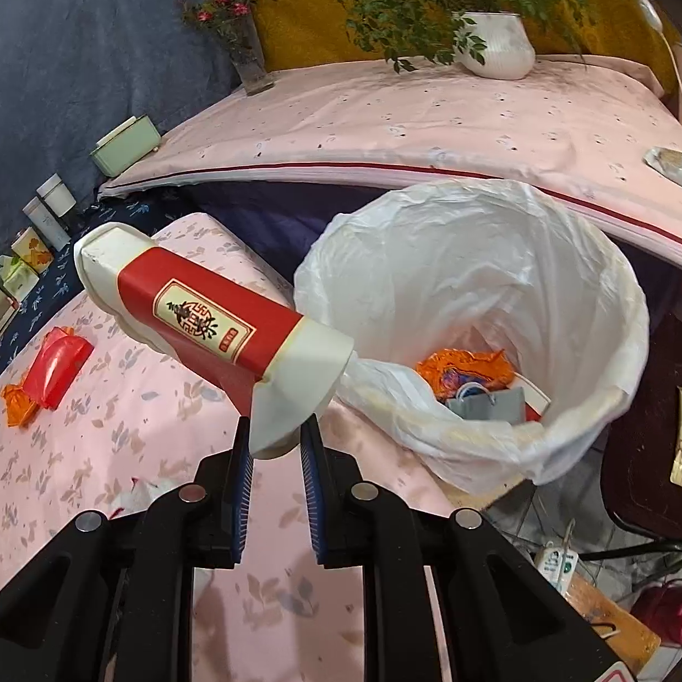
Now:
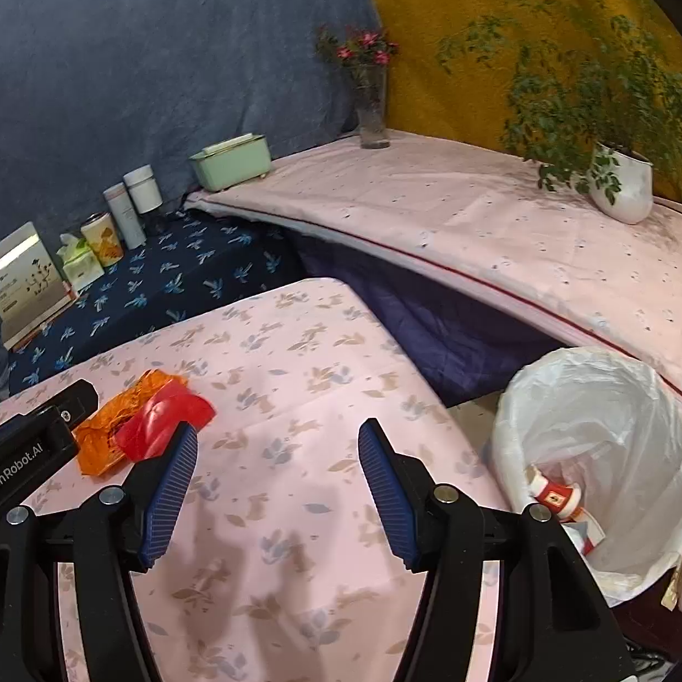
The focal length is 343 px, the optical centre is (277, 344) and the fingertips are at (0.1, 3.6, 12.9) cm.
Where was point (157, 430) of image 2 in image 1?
[54, 375]
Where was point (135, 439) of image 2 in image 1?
[39, 386]
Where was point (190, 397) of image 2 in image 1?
[76, 340]
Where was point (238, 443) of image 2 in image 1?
[104, 363]
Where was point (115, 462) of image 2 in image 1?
[30, 410]
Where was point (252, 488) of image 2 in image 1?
[109, 394]
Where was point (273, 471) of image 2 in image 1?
[123, 375]
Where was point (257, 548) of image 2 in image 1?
[109, 442]
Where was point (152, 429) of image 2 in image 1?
[51, 375]
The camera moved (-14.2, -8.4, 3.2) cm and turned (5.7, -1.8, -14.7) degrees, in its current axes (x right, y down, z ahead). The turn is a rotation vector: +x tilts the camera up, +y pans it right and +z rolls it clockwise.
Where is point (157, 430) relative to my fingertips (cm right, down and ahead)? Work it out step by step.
Same point in image 1: (54, 375)
Lens distortion: too large to triangulate
Estimated depth ≈ 30.2 cm
Right of the camera ≈ -11.4 cm
Down from the camera ≈ 8.1 cm
Offset = (right, down, depth) − fingertips = (-11.4, 8.1, 30.2) − (0.1, 3.6, 12.9) = (-11.5, 4.5, 17.3) cm
Would closing now pinch that exact spot? no
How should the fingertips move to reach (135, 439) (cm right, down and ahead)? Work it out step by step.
Same point in image 1: (39, 386)
Lens distortion: too large to triangulate
Estimated depth ≈ 29.5 cm
Right of the camera ≈ -13.5 cm
Down from the camera ≈ 9.0 cm
Offset = (right, down, depth) − fingertips = (-13.5, 9.0, 29.5) − (0.1, 3.6, 12.9) = (-13.6, 5.4, 16.6) cm
Would closing now pinch that exact spot? no
